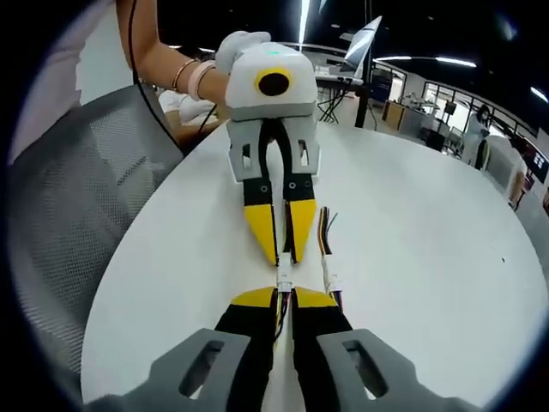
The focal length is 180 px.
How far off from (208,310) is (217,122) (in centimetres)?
78.7

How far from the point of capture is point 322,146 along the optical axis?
339 millimetres

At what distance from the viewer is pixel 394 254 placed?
0.508 ft

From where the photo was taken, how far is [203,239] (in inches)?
6.33

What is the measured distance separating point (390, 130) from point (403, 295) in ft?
14.31

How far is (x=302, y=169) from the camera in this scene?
14.5 cm

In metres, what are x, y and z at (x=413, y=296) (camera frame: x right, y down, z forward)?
(0.123, 0.082, 0.118)

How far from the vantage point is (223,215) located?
0.19 meters

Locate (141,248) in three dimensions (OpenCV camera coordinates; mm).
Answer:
(-142, 42, 143)

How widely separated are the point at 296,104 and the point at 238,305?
0.15 metres

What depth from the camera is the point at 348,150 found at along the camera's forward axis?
0.34 m

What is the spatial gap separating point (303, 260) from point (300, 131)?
0.11 metres

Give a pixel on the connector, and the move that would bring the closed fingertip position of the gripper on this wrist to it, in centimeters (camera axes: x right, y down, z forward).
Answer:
(284, 284), offset (-0.8, 0.2, 0.0)

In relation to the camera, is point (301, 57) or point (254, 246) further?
point (254, 246)

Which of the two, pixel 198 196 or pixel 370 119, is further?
pixel 370 119

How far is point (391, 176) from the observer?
0.28 m

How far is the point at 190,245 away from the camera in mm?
154

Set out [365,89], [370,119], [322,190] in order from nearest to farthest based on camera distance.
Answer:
1. [322,190]
2. [365,89]
3. [370,119]
